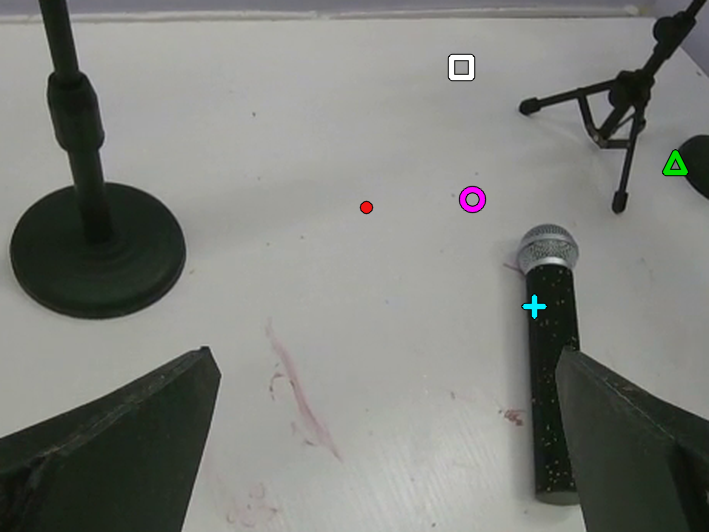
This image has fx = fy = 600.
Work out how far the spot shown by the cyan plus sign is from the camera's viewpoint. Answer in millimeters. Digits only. 466
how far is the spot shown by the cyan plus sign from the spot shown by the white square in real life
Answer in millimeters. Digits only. 336
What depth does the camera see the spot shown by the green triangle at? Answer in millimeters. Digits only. 676
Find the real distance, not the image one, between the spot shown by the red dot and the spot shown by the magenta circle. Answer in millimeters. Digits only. 107
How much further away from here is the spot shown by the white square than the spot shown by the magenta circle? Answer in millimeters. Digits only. 119
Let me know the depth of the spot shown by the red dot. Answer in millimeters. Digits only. 527
